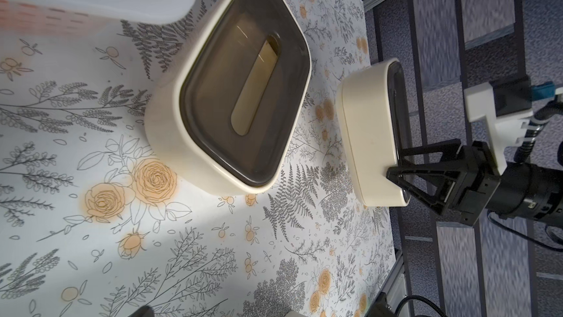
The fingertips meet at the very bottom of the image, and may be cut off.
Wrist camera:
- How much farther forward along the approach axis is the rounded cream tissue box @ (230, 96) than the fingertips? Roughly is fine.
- 13 centimeters.
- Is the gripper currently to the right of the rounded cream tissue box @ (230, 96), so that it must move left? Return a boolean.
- True
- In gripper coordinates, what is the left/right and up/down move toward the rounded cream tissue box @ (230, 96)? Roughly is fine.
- Left 2 centimeters and up 7 centimeters.
